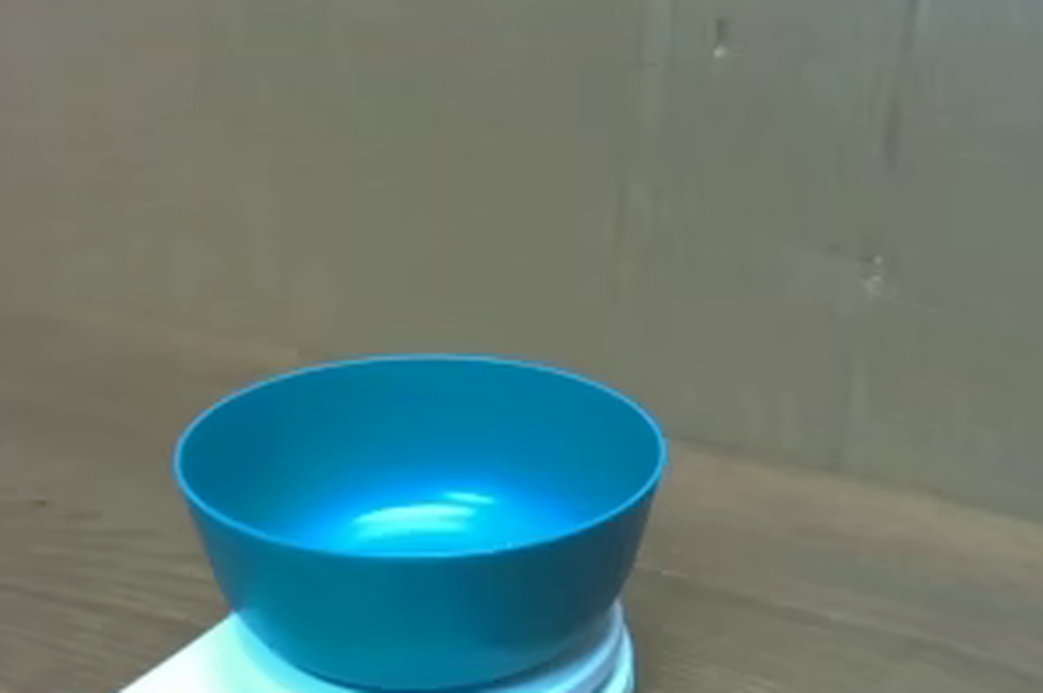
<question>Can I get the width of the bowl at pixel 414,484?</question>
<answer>13.7 cm.</answer>
